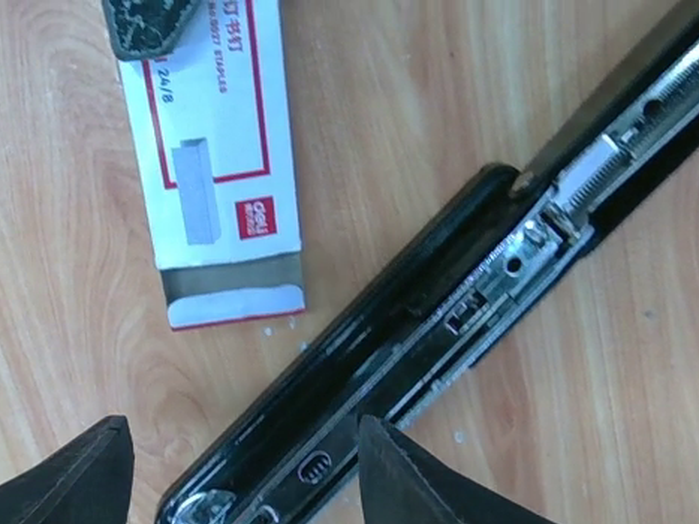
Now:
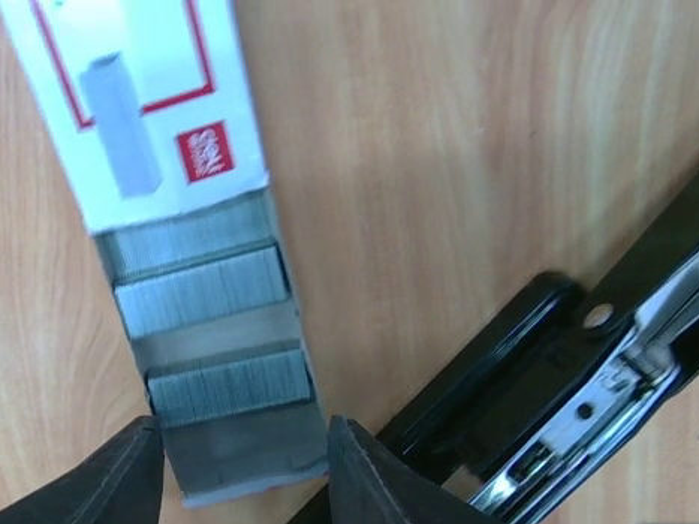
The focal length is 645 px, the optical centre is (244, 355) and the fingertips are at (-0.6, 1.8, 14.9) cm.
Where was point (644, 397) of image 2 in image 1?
[566, 253]
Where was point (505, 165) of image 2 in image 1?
[432, 82]
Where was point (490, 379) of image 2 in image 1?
[437, 253]
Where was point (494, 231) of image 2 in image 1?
[429, 140]
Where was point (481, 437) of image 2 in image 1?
[430, 297]
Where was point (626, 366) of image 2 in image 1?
[548, 226]
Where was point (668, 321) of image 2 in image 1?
[586, 193]
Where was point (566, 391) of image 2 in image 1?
[493, 243]
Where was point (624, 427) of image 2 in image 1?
[551, 279]
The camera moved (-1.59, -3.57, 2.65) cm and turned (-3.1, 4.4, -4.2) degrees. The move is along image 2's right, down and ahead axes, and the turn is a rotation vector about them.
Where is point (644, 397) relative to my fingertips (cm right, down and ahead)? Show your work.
Same point in image 1: (566, 253)
Lens distortion: small
With the camera's turn undone = (566, 253) rotated by (3.1, -4.4, 4.2) degrees = (516, 243)
Shift in y = 243 - 397 = -154 px
Pixels from centre = 243 - 355 = -112 px
Depth = (focal length * move down - pixels from centre * move ahead) / shift = (645 * (-3.57) - (-112) * 2.65) / (-154) = (-2302.65 - (-296.8)) / (-154) = -2005.85 / (-154) = 13.0 cm
Right of the camera = (x - centre x) * depth / focal length = (644 - 244) * 13.0 / 645 = 8.1 cm
Down from the camera = (y - centre y) * depth / focal length = (397 - 355) * 13.0 / 645 = 0.8 cm
From the fingertips = (right, down, depth) - fingertips = (8.1, 0.8, 13.0) - (-0.6, 1.8, 14.9) = (8.7, -1.0, -1.9) cm
If I closed now, would that point be between the fingertips? no
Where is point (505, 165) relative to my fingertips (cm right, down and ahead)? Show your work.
Same point in image 1: (432, 82)
Lens distortion: small
With the camera's turn undone = (432, 82) rotated by (3.1, -4.4, 4.2) degrees = (404, 59)
Shift in y = 59 - 165 = -106 px
Pixels from centre = 59 - 355 = -296 px
Depth = (focal length * move down - pixels from centre * move ahead) / shift = (645 * (-3.57) - (-296) * 2.65) / (-106) = (-2302.65 - (-784.4)) / (-106) = -1518.25 / (-106) = 14.3 cm
Right of the camera = (x - centre x) * depth / focal length = (505 - 244) * 14.3 / 645 = 5.8 cm
Down from the camera = (y - centre y) * depth / focal length = (165 - 355) * 14.3 / 645 = -4.2 cm
From the fingertips = (right, down, depth) - fingertips = (5.8, -4.2, 14.3) - (-0.6, 1.8, 14.9) = (6.4, -6.0, -0.6) cm
If I closed now, would that point be between the fingertips? no
